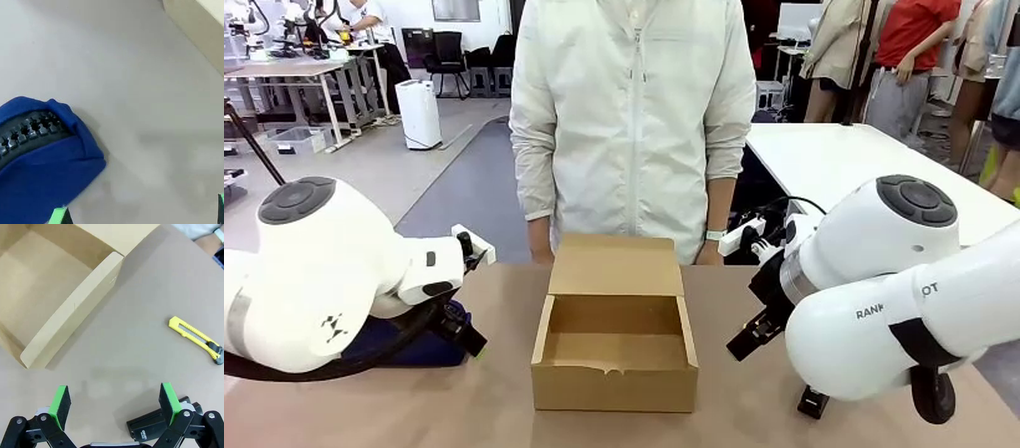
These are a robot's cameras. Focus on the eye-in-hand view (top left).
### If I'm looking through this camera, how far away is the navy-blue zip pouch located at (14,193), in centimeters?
19.8 centimeters

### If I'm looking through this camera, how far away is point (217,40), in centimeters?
19.8 centimeters

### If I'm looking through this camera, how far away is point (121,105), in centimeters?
26.6 centimeters

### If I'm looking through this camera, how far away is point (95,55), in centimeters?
28.3 centimeters

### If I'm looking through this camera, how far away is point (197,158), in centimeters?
23.7 centimeters

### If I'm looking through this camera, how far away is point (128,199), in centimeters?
24.7 centimeters

